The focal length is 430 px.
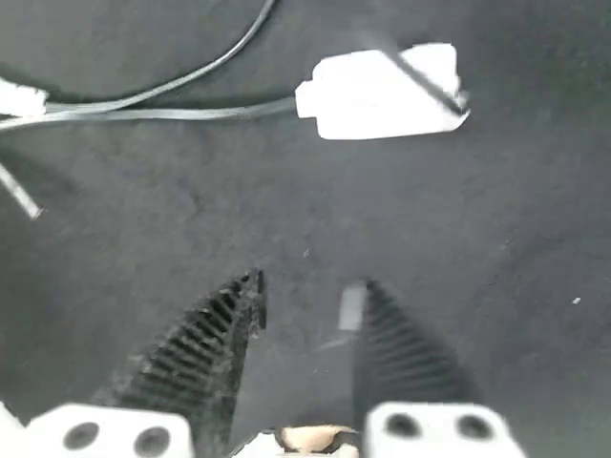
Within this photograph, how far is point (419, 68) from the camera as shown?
0.529 feet

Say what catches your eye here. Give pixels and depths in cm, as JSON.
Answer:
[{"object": "white socket", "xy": [382, 91], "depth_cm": 16.5}]

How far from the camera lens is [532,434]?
0.27 metres

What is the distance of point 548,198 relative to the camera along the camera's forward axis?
0.636 feet

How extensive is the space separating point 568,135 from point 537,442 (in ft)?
0.66

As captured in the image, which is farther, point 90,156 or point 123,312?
point 123,312

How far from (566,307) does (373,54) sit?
0.16 m

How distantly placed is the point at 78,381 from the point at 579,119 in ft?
0.97

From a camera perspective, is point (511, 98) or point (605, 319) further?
point (605, 319)

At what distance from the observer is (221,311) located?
0.11m

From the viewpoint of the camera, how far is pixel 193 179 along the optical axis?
0.647 ft

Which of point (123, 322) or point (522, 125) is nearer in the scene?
point (522, 125)

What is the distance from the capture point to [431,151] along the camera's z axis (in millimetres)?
186

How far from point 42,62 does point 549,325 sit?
0.880 ft

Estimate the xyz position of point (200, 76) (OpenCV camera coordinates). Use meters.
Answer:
(-0.040, -0.059, 0.175)

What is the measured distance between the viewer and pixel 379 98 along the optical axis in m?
0.17

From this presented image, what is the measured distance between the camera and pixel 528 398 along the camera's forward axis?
25.5 centimetres

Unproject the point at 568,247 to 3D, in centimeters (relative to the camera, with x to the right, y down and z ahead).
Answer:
(12.7, 1.2, 20.5)
